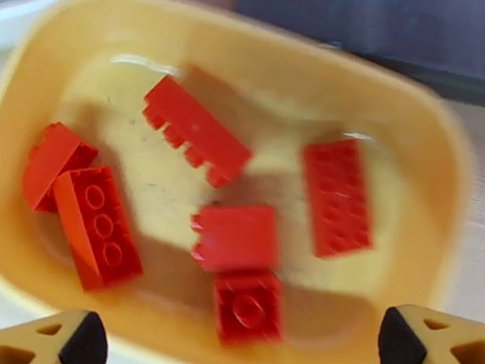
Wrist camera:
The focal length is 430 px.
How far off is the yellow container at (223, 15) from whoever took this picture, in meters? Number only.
0.203
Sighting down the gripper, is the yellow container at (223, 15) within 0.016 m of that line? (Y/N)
N
